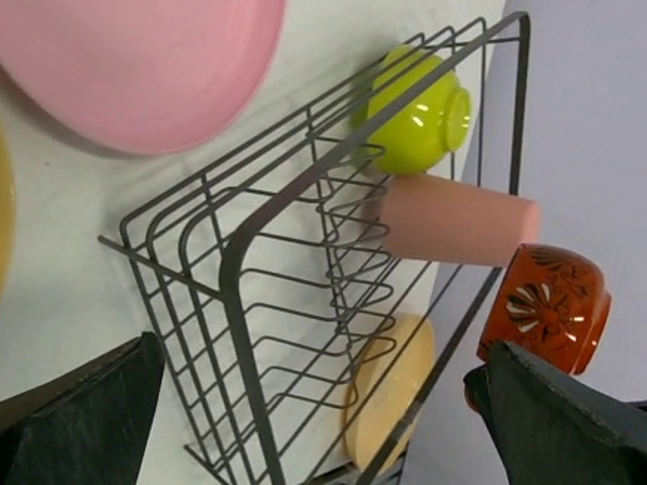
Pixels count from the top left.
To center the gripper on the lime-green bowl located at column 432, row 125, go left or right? right
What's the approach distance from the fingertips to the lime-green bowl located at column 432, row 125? 31.8 cm
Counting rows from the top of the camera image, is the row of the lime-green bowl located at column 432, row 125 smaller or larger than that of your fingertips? smaller
